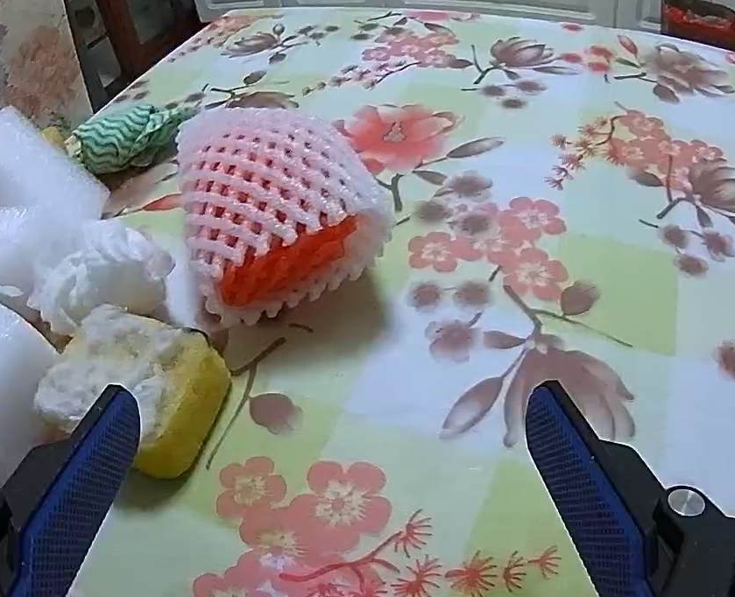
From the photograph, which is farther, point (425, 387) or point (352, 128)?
point (352, 128)

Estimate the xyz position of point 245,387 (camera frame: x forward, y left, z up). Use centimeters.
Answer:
(20.2, 4.6, -3.5)

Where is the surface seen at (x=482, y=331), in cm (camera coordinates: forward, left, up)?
(20.5, -4.4, -1.3)

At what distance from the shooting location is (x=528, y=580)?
0.475 feet

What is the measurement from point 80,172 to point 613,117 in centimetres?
30.8

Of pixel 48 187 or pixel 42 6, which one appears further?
pixel 42 6

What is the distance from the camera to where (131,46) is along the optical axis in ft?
5.575

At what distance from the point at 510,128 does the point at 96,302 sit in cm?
23.2

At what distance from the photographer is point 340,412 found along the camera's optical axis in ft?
0.627

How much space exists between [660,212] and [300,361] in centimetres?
18.2

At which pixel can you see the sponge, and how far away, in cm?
[156,382], 17.2 cm

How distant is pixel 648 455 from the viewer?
0.163 metres

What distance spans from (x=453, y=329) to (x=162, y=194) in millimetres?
185

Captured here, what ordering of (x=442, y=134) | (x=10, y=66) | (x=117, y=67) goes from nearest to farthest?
1. (x=442, y=134)
2. (x=10, y=66)
3. (x=117, y=67)

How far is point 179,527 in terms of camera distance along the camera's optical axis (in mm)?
168

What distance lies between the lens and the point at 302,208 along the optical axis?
0.609 ft

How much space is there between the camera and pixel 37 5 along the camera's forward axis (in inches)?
19.89

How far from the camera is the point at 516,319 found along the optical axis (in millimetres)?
206
